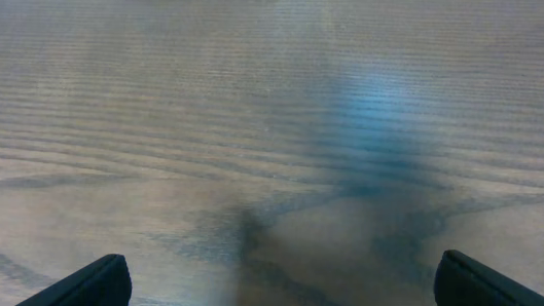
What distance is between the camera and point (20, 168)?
22.1 centimetres

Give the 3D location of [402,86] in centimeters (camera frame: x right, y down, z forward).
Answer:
(8.6, -4.4, 21.8)

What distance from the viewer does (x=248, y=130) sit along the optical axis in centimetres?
21.6

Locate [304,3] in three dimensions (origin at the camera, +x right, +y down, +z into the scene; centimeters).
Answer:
(2.6, -11.8, 26.0)

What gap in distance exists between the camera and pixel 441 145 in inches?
7.81

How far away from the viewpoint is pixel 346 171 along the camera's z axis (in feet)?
0.65

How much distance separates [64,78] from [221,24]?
0.412 feet

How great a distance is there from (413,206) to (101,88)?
225 millimetres

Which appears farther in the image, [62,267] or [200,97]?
[200,97]

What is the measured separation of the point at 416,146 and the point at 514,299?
5.77 inches

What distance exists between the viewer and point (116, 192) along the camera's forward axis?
0.677 ft

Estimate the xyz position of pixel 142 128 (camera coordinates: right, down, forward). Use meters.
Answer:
(-0.087, -0.016, 0.225)

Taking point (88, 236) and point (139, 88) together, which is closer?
point (88, 236)

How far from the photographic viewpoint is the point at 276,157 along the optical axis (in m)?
0.21

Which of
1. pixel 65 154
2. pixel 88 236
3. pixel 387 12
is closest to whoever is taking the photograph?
pixel 88 236

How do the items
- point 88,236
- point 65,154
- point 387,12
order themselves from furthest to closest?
point 387,12
point 65,154
point 88,236

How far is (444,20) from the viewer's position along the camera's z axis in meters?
0.24

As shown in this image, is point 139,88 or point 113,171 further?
point 139,88

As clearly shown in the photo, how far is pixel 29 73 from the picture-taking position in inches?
10.10

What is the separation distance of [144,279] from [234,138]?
0.10 meters

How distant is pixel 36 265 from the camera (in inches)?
7.56

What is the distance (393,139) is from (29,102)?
0.26 meters

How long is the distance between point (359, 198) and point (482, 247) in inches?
2.65
